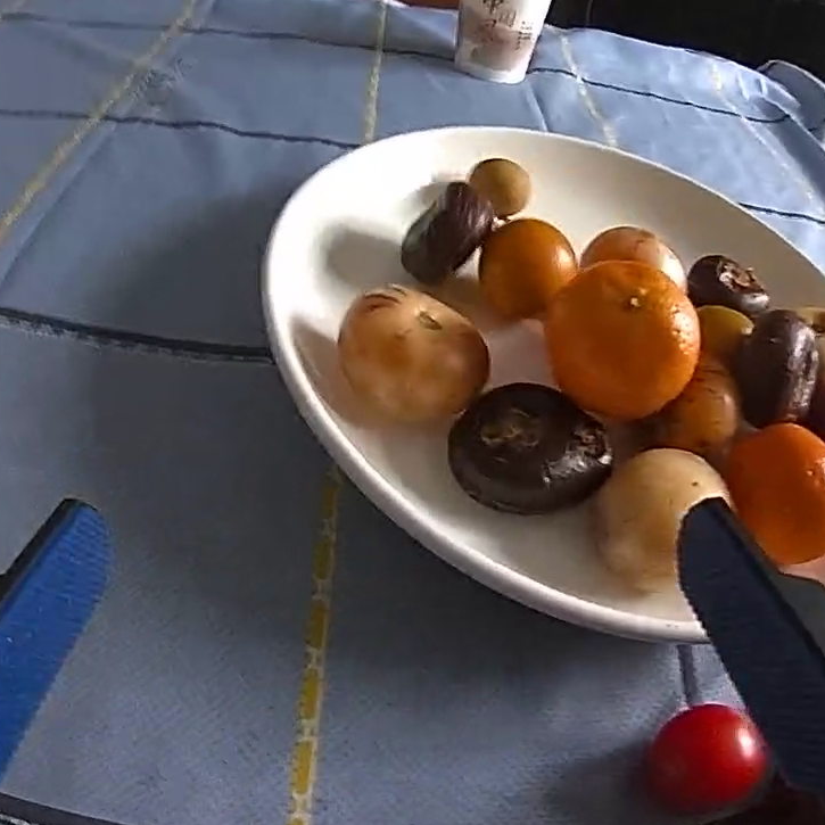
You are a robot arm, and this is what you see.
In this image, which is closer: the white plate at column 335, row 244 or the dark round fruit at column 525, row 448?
the dark round fruit

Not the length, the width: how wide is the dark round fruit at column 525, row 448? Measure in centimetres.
4.3 centimetres

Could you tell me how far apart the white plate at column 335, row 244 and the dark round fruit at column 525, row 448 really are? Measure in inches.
4.4 inches

